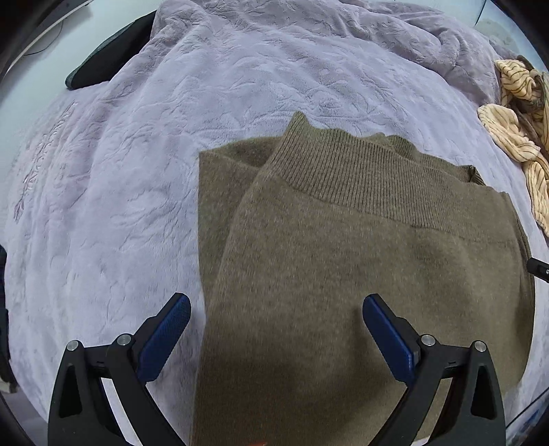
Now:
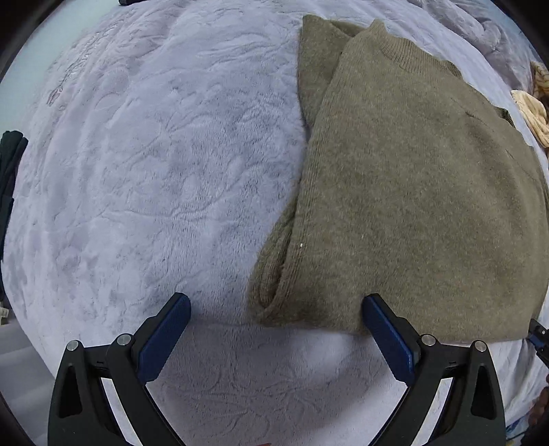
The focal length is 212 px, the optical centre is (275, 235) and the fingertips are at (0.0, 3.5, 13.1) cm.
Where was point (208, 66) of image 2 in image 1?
[121, 245]
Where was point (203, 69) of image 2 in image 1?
[118, 251]
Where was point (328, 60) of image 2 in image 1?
[225, 230]
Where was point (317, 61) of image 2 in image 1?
[215, 233]
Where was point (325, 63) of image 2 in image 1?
[222, 237]
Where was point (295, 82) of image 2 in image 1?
[197, 264]
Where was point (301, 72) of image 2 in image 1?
[201, 250]
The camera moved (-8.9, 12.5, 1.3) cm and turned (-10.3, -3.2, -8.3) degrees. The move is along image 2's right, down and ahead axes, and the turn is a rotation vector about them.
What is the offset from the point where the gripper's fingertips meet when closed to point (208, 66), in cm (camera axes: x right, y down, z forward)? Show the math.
Same point in image 1: (121, 245)
Lens distortion: too large to triangulate
Estimated depth ≈ 14.1 cm
Right of the camera ≈ -6.2 cm
Down from the camera ≈ -15.5 cm
Offset = (right, down, depth) - fingertips = (-6.2, -15.5, 14.1) - (0.0, 3.5, 13.1) = (-6.2, -19.0, 1.0) cm
Would the fingertips close on that exact spot? no
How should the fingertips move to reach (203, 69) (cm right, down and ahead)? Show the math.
Same point in image 1: (118, 251)
Lens distortion: too large to triangulate
Estimated depth ≈ 14.0 cm
Right of the camera ≈ -6.5 cm
Down from the camera ≈ -15.0 cm
Offset = (right, down, depth) - fingertips = (-6.5, -15.0, 14.0) - (0.0, 3.5, 13.1) = (-6.5, -18.5, 0.9) cm
Would the fingertips close on that exact spot? no
